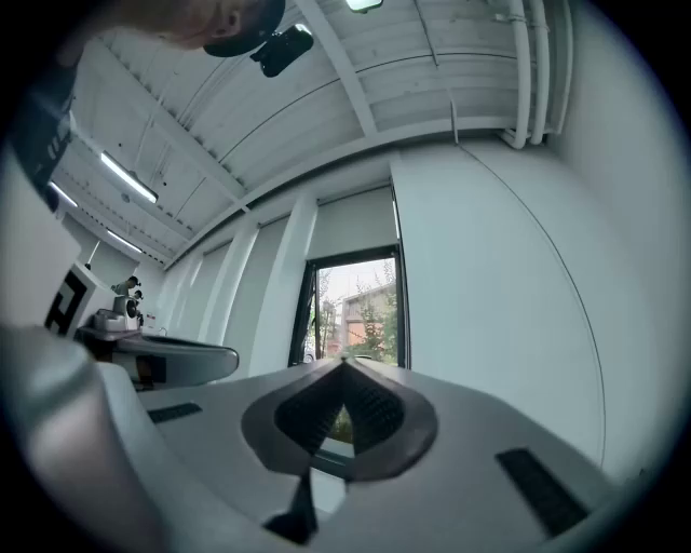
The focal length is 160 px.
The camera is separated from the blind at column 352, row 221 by 127.1 centimeters.
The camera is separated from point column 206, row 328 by 121.7 centimeters.
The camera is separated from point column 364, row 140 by 108.7 centimeters.
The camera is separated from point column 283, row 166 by 150.1 centimeters.
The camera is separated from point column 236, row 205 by 176.7 centimeters.
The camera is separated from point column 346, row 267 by 130.3 centimeters.
